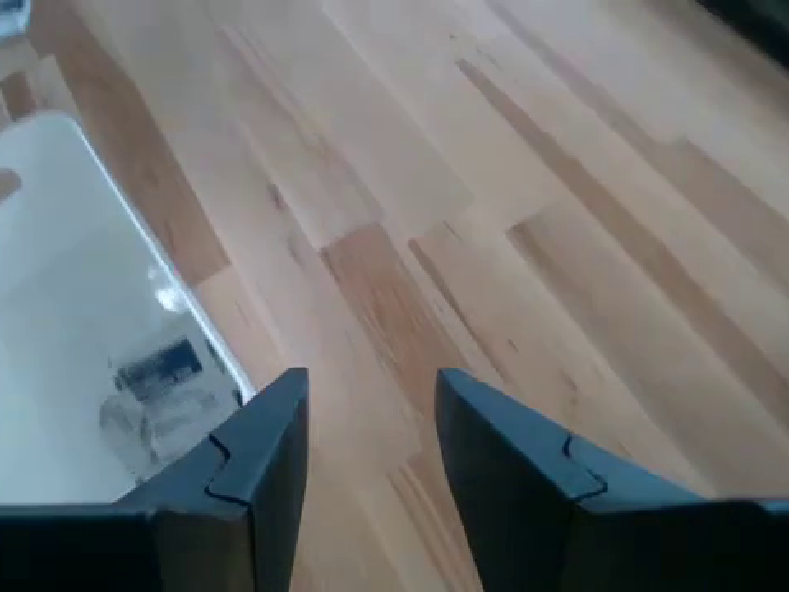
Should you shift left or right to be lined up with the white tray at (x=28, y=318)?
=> left
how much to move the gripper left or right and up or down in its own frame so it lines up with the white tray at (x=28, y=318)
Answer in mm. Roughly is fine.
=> left by 181, then down by 62
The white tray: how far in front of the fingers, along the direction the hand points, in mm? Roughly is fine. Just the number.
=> 184
